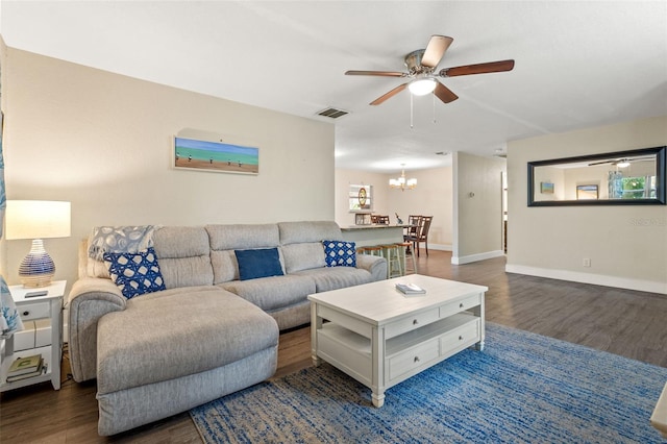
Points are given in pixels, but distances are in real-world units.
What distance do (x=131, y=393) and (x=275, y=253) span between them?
183cm

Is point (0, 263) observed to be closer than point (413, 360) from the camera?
No

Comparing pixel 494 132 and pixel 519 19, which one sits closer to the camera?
pixel 519 19

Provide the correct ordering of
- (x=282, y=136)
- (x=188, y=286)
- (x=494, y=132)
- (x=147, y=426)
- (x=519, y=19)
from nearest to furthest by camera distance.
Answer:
1. (x=147, y=426)
2. (x=519, y=19)
3. (x=188, y=286)
4. (x=282, y=136)
5. (x=494, y=132)

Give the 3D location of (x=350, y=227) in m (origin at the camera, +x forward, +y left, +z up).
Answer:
(4.44, -0.25, -0.08)

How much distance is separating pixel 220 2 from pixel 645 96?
4315 mm

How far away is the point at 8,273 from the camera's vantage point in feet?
7.83

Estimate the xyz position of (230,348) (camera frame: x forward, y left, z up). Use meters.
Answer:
(1.71, 0.57, -0.71)

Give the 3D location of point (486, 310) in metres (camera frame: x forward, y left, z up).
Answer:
(3.40, -1.69, -0.98)

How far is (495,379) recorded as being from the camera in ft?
6.43

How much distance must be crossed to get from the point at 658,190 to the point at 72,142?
6.69m

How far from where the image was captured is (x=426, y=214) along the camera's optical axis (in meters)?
9.10

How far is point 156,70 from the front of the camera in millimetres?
2727

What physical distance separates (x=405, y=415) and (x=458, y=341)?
28.9 inches

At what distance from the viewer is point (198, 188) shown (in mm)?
3268

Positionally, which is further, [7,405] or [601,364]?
[601,364]

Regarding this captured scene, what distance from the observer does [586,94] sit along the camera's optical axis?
3268 mm

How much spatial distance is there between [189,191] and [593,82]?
4.18 metres

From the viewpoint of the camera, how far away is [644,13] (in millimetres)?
1914

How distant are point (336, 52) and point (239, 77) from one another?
102cm

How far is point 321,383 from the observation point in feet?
6.40

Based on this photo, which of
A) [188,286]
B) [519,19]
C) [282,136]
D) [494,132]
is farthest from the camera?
[494,132]

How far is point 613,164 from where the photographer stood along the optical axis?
4441mm
